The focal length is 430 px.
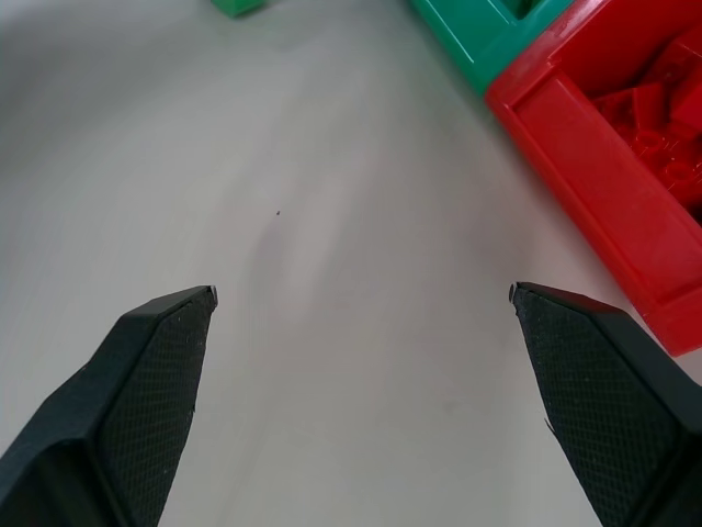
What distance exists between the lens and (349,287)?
0.577ft

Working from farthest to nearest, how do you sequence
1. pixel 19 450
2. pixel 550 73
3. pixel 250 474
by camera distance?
pixel 550 73
pixel 250 474
pixel 19 450

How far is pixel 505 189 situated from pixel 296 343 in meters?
0.11

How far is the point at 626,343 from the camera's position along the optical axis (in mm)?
67

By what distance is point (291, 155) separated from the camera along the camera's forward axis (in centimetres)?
20.8

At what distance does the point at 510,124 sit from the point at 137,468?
17.0 cm

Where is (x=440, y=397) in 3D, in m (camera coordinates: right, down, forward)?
(0.032, 0.046, 0.147)

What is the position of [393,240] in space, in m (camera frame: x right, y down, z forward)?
(0.020, -0.009, 0.184)

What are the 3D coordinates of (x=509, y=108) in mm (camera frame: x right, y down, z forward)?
(65, -61, 171)

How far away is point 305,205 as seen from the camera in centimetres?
19.5

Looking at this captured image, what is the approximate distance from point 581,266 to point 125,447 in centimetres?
16.9

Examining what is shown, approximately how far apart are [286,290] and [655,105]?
16.0 cm

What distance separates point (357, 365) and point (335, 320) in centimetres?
2.0

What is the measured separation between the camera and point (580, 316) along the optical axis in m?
0.07

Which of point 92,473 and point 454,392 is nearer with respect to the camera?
point 92,473

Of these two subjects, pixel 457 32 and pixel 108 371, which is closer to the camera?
pixel 108 371

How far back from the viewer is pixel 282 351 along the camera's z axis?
162 millimetres

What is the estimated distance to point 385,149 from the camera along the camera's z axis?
205 mm

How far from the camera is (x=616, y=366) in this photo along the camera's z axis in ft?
0.21

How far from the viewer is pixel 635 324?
0.234 ft

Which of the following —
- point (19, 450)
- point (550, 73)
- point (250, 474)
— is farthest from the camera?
point (550, 73)

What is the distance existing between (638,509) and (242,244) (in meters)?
0.16

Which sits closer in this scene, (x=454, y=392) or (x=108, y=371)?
(x=108, y=371)
